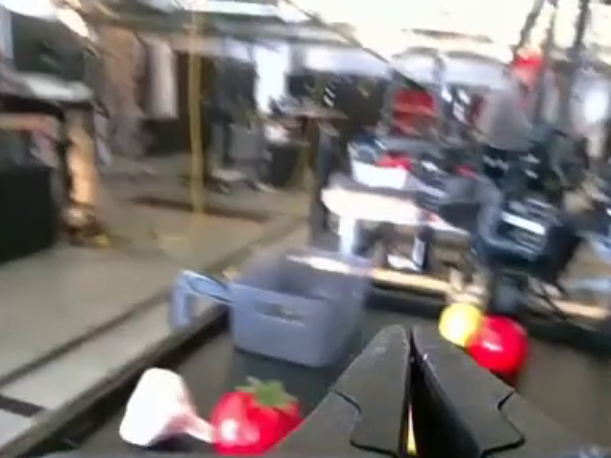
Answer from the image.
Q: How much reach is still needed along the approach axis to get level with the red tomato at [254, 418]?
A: 21.8 centimeters
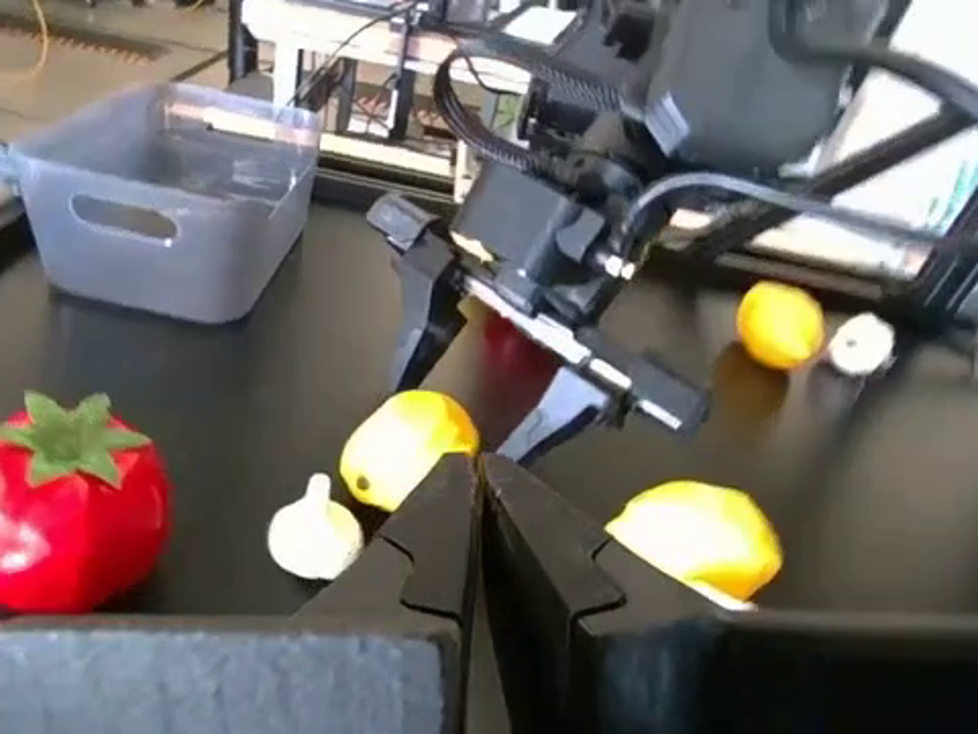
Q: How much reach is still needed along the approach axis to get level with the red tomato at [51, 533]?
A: 7.2 centimeters
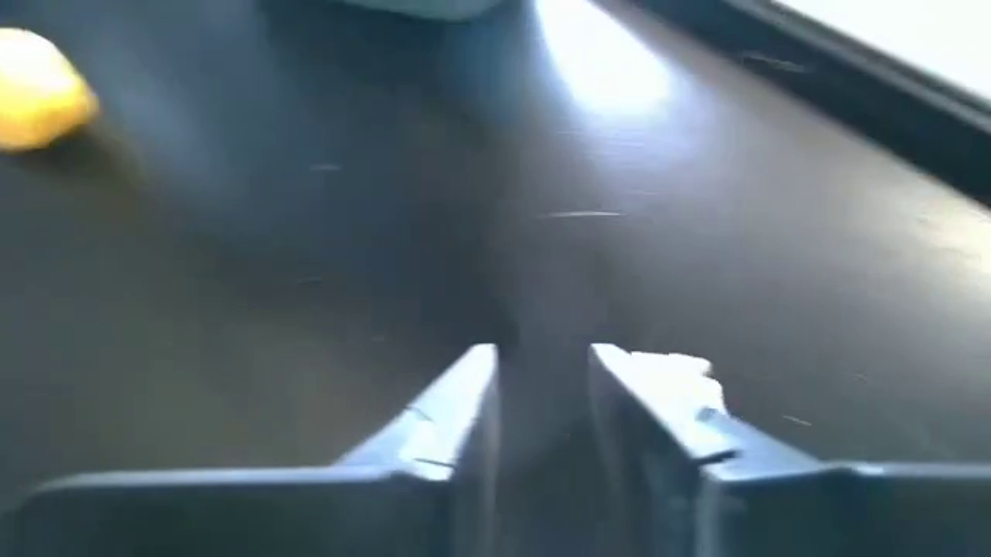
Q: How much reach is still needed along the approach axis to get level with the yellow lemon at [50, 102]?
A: 15.5 centimeters
